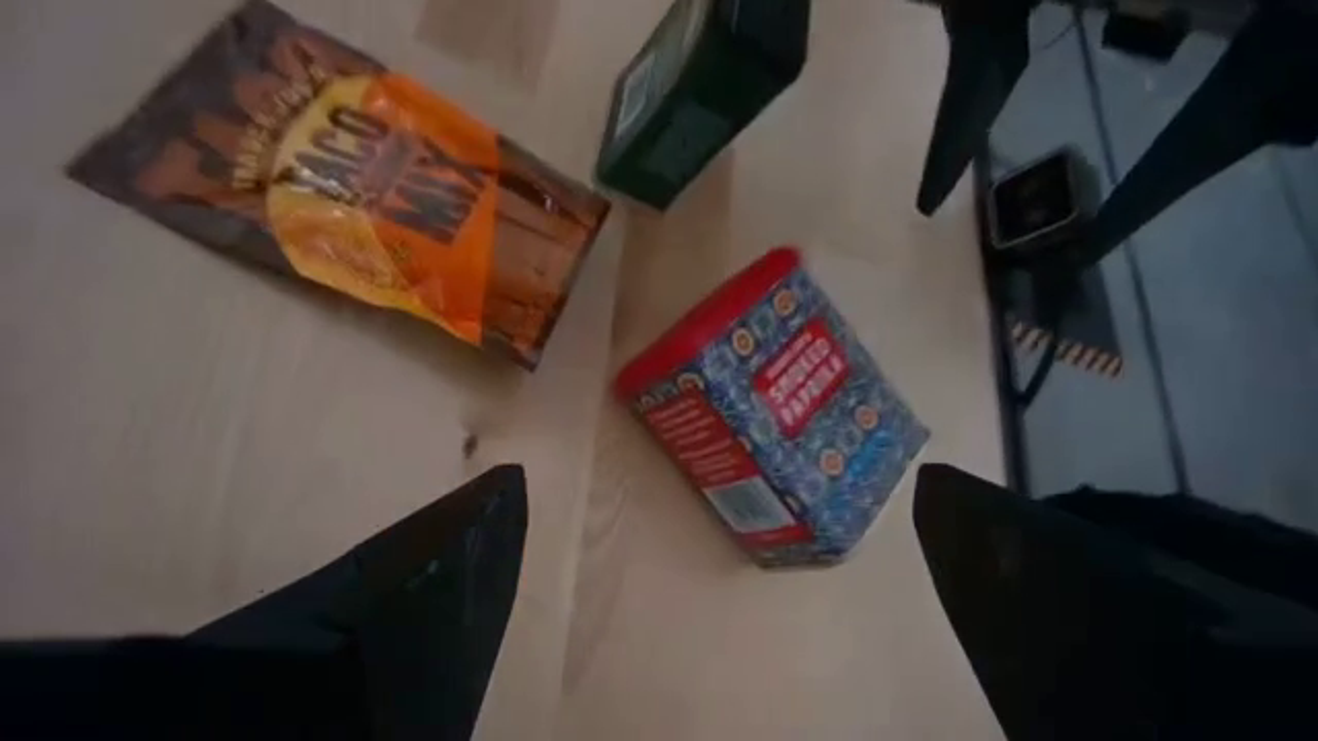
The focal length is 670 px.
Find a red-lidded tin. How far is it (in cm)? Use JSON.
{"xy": [762, 398], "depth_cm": 19.2}
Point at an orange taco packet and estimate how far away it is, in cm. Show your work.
Location: (291, 153)
Opposite edges: (159, 85), (568, 290)
Apparent size = sqrt((568 - 159)^2 + (290 - 85)^2) = 457 px
Real size: about 12.1 cm
Depth = focal length * real size / apparent size = 670 * 12.1 / 457 = 17.7 cm
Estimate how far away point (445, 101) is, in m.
0.207
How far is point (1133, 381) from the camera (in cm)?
192.7
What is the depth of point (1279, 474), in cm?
223.3
